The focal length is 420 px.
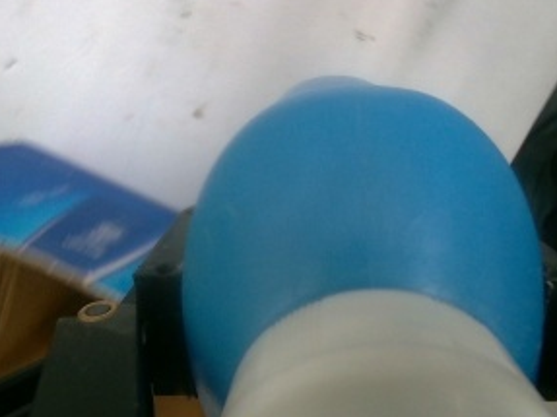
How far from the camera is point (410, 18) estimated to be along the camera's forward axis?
326mm

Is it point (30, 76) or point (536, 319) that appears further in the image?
point (30, 76)

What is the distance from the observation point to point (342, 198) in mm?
67

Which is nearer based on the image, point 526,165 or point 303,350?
point 303,350

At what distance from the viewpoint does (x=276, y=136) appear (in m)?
0.075

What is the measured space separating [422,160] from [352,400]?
4.0 centimetres

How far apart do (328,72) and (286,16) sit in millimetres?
54

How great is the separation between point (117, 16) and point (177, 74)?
0.062 metres

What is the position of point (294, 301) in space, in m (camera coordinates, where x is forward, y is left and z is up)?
(0.064, -0.002, -0.014)

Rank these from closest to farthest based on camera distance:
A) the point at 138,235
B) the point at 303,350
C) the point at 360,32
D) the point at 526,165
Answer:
the point at 303,350 < the point at 138,235 < the point at 360,32 < the point at 526,165

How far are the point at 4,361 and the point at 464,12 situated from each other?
0.404m

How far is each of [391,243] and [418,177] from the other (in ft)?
0.040

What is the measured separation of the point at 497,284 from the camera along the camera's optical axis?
65mm

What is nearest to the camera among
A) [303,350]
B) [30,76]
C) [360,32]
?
[303,350]

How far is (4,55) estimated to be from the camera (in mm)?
349

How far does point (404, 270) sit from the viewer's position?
0.203 ft

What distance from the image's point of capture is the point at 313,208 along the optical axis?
6.7 centimetres

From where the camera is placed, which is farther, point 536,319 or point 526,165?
point 526,165

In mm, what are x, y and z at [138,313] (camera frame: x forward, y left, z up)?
(77, 25, -19)

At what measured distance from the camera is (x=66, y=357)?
0.062 meters

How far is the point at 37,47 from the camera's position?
346 millimetres

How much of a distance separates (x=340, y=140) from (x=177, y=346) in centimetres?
4.9

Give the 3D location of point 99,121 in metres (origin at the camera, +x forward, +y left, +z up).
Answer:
(0.358, 0.148, 0.072)
